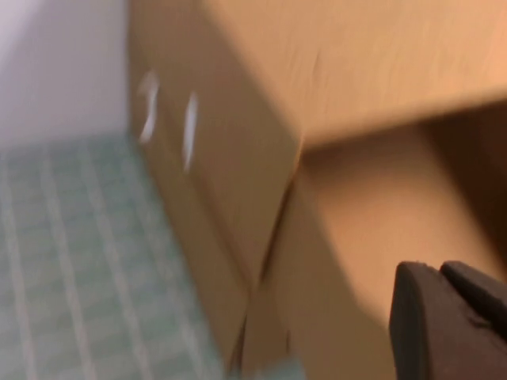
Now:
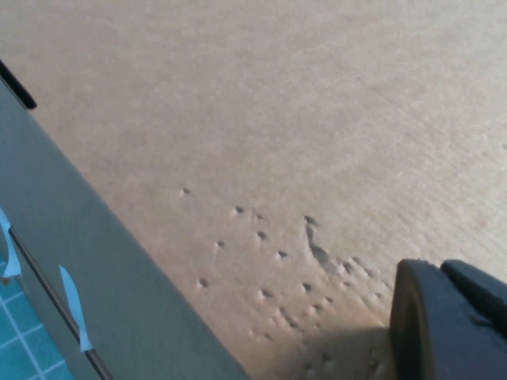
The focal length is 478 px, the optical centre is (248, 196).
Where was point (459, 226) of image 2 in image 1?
[391, 103]
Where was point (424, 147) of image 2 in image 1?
[391, 75]
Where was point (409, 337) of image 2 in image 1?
on the gripper
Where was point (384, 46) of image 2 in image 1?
[394, 30]
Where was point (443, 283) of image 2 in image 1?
on the gripper
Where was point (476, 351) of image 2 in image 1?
on the gripper
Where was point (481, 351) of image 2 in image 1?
on the gripper
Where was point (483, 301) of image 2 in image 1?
on the gripper
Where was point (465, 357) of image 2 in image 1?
on the gripper
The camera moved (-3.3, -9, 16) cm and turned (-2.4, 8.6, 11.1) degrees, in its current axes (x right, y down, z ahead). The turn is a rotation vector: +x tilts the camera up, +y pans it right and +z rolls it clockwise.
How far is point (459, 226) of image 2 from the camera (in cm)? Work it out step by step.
In image 1: (391, 103)
Lens distortion: small
Corrected for the turn = (391, 103) rotated by (2.4, -8.6, -11.1) degrees = (295, 67)
Parallax in x = 295 - 459 = -164 px
Pixels from centre = 295 - 248 = 47 px
Depth = (focal length · move right - pixels from centre · move ahead) / parallax = (478 · (-3.3) - 47 · 16) / (-164) = (-1577.4 - 752) / (-164) = -2329.4 / (-164) = 14.2 cm
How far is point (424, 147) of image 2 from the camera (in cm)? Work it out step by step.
In image 1: (391, 75)
Lens distortion: small
Corrected for the turn = (391, 75) rotated by (2.4, -8.6, -11.1) degrees = (290, 39)
Parallax in x = 290 - 424 = -134 px
Pixels from centre = 290 - 248 = 42 px
Depth = (focal length · move right - pixels from centre · move ahead) / parallax = (478 · (-3.3) - 42 · 16) / (-134) = (-1577.4 - 672) / (-134) = -2249.4 / (-134) = 16.8 cm
